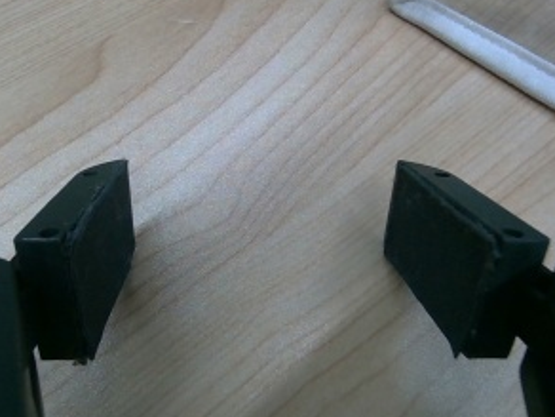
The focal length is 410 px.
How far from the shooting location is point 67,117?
0.116 metres

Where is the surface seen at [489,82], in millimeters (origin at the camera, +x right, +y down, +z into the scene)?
(67, -40, 138)

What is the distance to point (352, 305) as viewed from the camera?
4.01 inches

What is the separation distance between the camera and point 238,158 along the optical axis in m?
0.116

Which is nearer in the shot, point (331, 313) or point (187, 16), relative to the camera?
point (331, 313)

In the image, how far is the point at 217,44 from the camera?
5.25 inches

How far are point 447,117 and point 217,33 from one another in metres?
0.078

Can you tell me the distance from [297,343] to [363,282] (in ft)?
0.074

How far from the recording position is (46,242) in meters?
0.060

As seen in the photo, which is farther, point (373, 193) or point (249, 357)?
point (373, 193)

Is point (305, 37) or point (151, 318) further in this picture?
point (305, 37)

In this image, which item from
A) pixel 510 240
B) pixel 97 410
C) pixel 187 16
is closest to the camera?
pixel 510 240

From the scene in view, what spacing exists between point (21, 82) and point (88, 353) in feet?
0.311

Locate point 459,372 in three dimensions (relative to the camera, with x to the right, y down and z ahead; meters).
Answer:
(0.040, 0.037, 0.098)

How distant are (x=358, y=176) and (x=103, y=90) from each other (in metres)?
0.081

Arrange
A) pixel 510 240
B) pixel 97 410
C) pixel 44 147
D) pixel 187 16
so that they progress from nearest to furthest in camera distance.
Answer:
pixel 510 240, pixel 97 410, pixel 44 147, pixel 187 16

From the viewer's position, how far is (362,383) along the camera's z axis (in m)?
0.094

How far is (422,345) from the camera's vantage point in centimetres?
10.0

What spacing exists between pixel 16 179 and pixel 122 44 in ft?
0.183

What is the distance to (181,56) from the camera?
13.0 cm

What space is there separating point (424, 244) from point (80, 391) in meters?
0.078

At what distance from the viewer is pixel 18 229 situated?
0.100 metres

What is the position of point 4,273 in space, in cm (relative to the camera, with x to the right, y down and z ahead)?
(-4.2, 1.0, 6.0)
